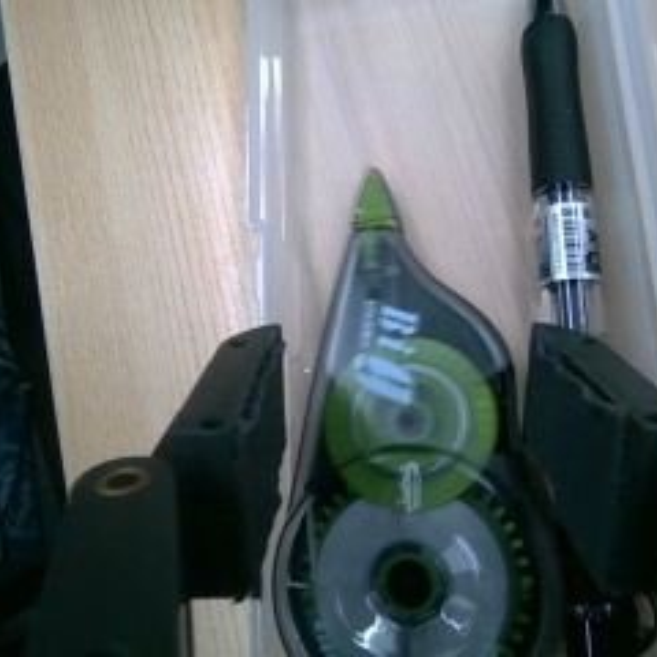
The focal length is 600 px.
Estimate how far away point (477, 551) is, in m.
0.09
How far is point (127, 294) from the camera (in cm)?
13.8
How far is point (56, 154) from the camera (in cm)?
15.0
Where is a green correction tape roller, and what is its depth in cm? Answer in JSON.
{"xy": [417, 570], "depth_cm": 8.6}
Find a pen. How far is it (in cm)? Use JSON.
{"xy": [557, 140], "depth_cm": 11.7}
